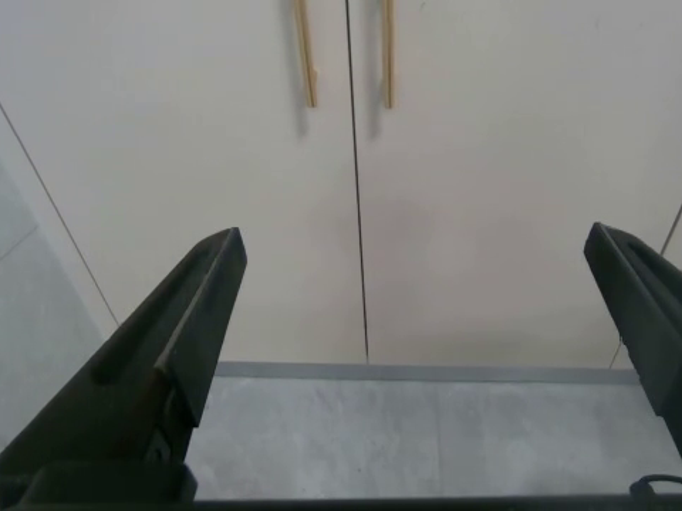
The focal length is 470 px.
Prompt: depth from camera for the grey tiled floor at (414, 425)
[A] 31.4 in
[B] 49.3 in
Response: A

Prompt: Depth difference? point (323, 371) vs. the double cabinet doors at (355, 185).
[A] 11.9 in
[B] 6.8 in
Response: A

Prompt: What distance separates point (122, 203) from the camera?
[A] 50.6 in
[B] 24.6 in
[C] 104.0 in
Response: B

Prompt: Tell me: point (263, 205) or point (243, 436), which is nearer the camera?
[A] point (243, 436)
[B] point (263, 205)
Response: B

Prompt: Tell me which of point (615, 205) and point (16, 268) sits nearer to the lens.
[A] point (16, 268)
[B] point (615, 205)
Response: B

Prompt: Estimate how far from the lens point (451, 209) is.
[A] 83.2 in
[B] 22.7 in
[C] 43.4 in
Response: B

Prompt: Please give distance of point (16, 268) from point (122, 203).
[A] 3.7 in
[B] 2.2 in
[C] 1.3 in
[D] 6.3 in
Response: D

